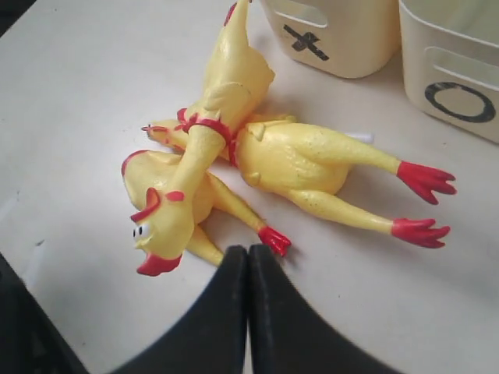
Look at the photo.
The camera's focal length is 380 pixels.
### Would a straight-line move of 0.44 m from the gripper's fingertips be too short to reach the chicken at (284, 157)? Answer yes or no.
No.

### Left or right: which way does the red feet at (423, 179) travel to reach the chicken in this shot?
Left.

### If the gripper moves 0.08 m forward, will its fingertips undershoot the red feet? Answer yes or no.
Yes.

